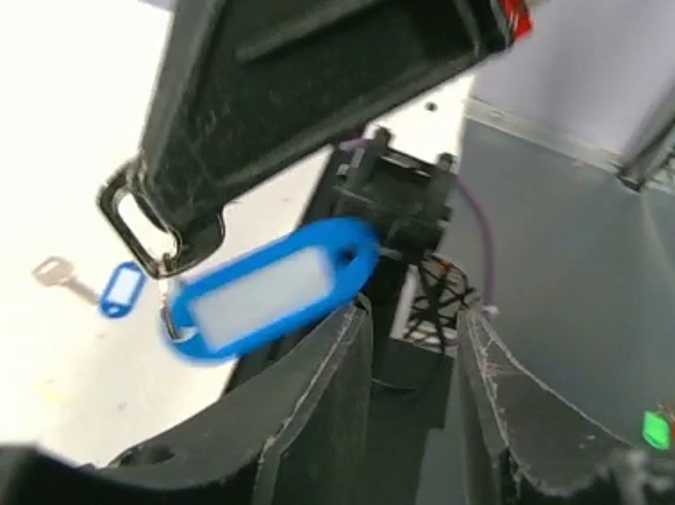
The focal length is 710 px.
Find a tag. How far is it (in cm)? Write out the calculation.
Location: (277, 289)
Edges: (255, 252), (293, 331)
Apparent size = sqrt((293 - 255)^2 + (331 - 252)^2) = 88 px
Physical size: about 2.0 cm
Distance = focal length * physical size / apparent size = 710 * 2.0 / 88 = 16.1 cm
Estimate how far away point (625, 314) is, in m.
0.654
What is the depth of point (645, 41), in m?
0.702
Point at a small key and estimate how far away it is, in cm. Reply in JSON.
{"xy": [54, 272], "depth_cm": 50.9}
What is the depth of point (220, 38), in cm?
13.6
